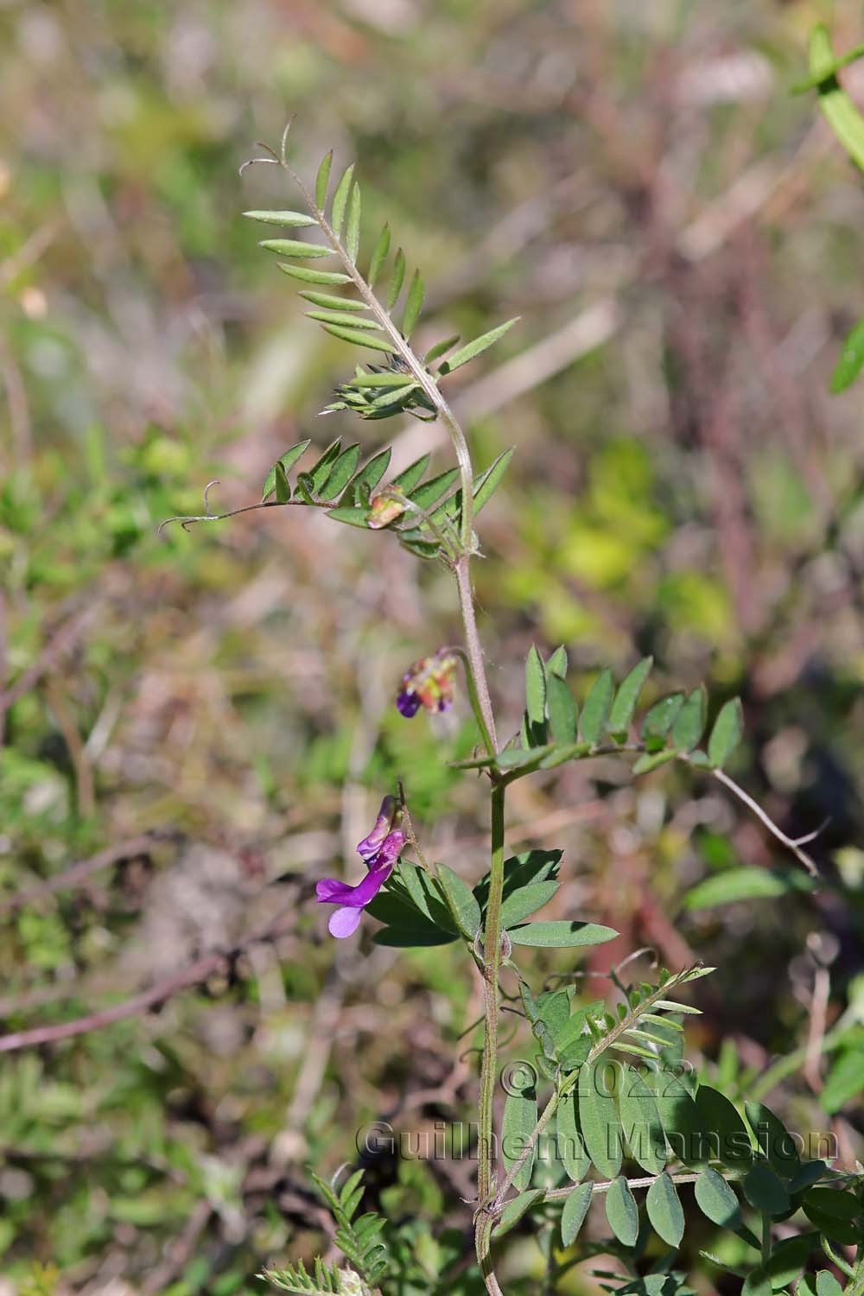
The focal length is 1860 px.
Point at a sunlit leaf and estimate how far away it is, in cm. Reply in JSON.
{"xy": [628, 697], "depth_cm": 21.8}
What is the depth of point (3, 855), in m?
0.30
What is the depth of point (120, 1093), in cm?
29.7
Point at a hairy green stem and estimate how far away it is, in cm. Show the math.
Pixel: (488, 1037)
Endpoints: (488, 1290), (496, 784)
Span in the image = sqrt((496 - 488)**2 + (1290 - 784)**2) = 506 px
Actual span ~ 5.6 cm
Depth = focal length * actual span / span in the image = 1860 * 5.6 / 506 = 20.6 cm
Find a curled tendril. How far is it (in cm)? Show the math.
Pixel: (217, 516)
Endpoints: (160, 523), (289, 500)
Span in the image = sqrt((289 - 160)**2 + (523 - 500)**2) = 131 px
Actual span ~ 1.5 cm
Depth = focal length * actual span / span in the image = 1860 * 1.5 / 131 = 21.3 cm
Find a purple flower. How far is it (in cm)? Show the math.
Pixel: (375, 878)
Endpoints: (331, 935), (398, 806)
Span in the image = sqrt((398 - 331)**2 + (935 - 806)**2) = 145 px
Actual span ~ 1.6 cm
Depth = focal length * actual span / span in the image = 1860 * 1.6 / 145 = 20.5 cm
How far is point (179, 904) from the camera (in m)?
0.32
